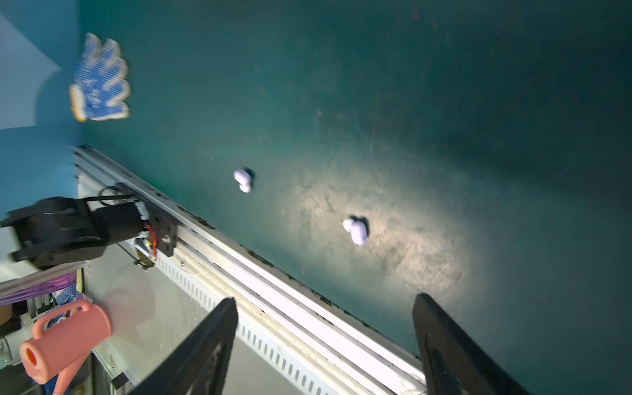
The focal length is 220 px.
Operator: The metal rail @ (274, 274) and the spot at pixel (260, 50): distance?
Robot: 0.263 m.
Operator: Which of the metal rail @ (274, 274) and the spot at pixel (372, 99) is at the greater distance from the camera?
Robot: The metal rail @ (274, 274).
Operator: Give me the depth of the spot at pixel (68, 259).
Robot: 0.316 m.
